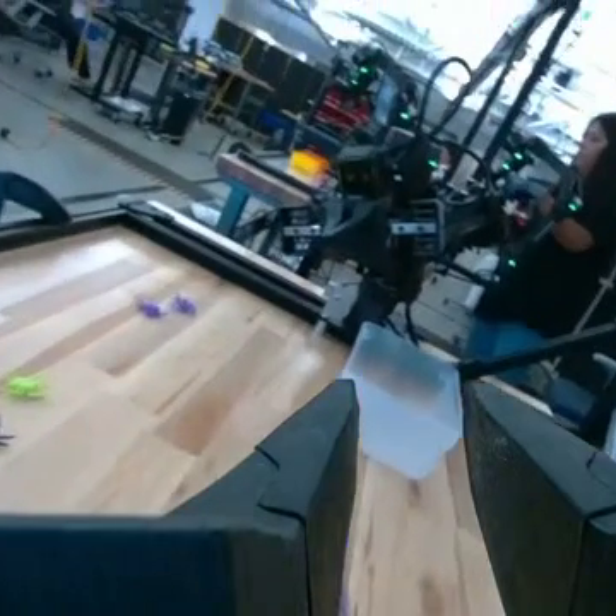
In a sideways sweep starting at the far right edge of the camera view, does the gripper line up with the tiny yellow-green plastic spider at column 26, row 387 before or after its current spot?
Options: before | after
after
Which image direction, right or left, takes a centred tool toward the tiny yellow-green plastic spider at column 26, row 387?
Options: right | left
left
